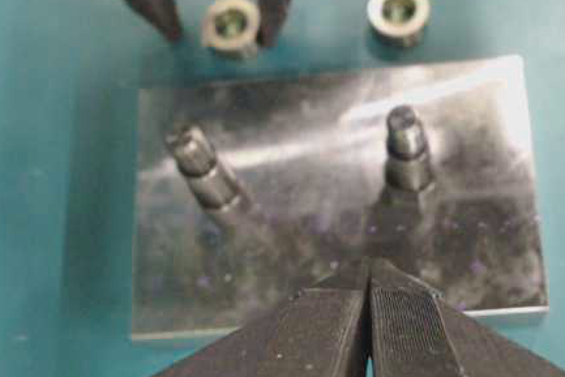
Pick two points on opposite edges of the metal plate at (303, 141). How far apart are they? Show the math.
Actual size ≈ 14.8 cm
Opposite edges: (136, 212), (534, 184)
Size in the image = √((534 − 136)² + (212 − 184)²) = 399 px
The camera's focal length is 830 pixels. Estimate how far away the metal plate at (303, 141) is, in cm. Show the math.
Depth = focal length × actual size / size in the image = 830 × 14.8 / 399 = 30.8 cm
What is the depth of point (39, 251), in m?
0.333
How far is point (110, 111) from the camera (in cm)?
34.8
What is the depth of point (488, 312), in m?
0.289
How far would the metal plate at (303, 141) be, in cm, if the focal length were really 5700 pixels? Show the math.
Depth = focal length × actual size / size in the image = 5700 × 14.8 / 399 = 211.4 cm
